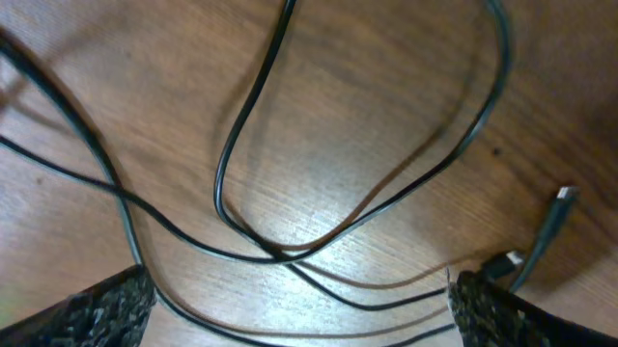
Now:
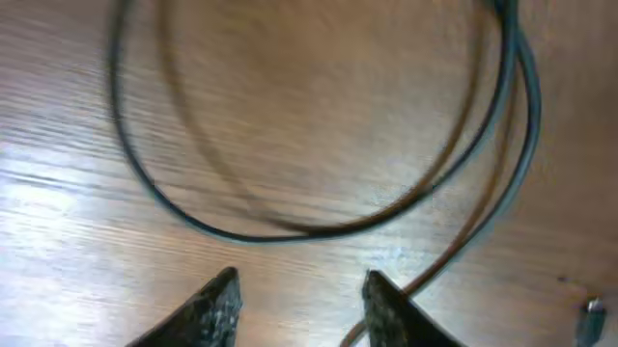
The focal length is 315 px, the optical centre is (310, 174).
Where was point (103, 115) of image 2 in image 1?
out of view
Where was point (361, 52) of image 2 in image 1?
out of view
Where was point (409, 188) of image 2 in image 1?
out of view
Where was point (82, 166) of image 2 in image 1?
out of view
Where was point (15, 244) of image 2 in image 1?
out of view
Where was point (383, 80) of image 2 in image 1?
out of view
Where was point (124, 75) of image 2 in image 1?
out of view
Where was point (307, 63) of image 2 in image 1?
out of view
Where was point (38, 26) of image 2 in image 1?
out of view
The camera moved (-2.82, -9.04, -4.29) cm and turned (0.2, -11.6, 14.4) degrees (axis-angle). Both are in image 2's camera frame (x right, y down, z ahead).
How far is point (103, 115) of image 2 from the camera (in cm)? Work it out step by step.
Match in image 1: out of view, so can't triangulate
Estimated depth ~ 11.6 cm
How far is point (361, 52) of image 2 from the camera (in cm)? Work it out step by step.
Match in image 1: out of view, so can't triangulate
Estimated depth ~ 10.9 cm
